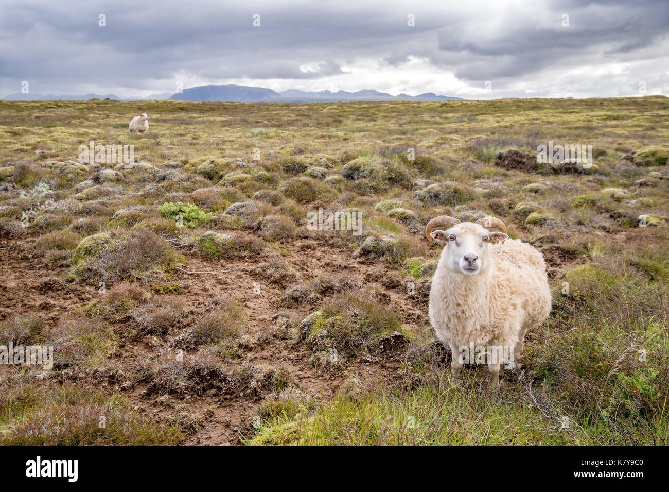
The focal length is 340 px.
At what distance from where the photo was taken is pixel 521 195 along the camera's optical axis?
1318cm

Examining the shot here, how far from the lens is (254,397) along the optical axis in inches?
165

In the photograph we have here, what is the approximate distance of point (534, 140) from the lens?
22.7 m

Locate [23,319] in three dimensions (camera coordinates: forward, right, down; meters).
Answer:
(5.14, -4.71, 1.12)

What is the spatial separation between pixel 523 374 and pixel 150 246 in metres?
7.47

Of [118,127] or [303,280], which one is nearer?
[303,280]

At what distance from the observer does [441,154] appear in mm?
18766

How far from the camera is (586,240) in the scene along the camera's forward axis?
874 cm

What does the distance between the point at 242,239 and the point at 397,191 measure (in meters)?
6.92

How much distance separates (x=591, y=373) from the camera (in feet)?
12.2

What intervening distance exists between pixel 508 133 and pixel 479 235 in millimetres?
28381

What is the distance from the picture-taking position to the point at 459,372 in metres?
4.44

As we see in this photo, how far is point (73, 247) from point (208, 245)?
301cm

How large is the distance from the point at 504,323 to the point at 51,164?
60.9 feet

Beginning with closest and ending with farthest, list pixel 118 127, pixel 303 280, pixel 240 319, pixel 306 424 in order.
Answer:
pixel 306 424, pixel 240 319, pixel 303 280, pixel 118 127

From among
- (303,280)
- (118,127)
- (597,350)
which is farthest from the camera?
(118,127)

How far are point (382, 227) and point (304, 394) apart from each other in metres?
6.24

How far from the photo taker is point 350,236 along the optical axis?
940 centimetres

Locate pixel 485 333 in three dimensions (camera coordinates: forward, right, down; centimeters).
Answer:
(432, 192, 111)

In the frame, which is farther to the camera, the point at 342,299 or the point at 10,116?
the point at 10,116

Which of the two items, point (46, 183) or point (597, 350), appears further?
point (46, 183)

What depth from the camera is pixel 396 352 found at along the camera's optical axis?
5.02 m

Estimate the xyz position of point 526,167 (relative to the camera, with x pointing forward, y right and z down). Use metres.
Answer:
(17.38, 9.85, -4.04)
